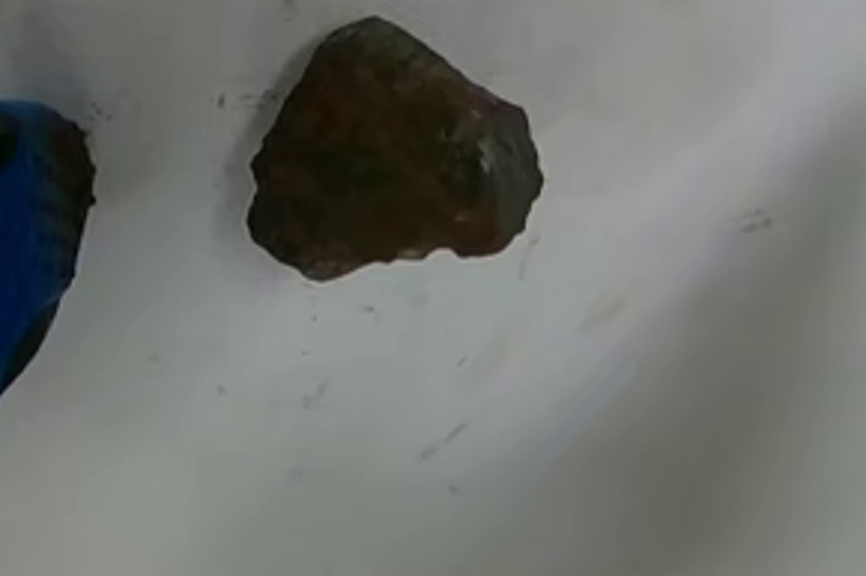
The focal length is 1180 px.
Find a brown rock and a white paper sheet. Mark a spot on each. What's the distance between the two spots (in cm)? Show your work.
Brown rock: pixel (389, 162), depth ≈ 10.8 cm
White paper sheet: pixel (715, 508), depth ≈ 16.7 cm
Gap across the image ≈ 6.6 cm
Depth gap = 16.7 - 10.8 = 5.9 cm
Straight-line distance = sqrt(gap across the image^2 + depth gap^2) = sqrt(6.6^2 + 5.9^2) = 8.9 cm
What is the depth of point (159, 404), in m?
0.14
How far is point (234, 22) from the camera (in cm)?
11.5
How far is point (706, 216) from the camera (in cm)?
14.1
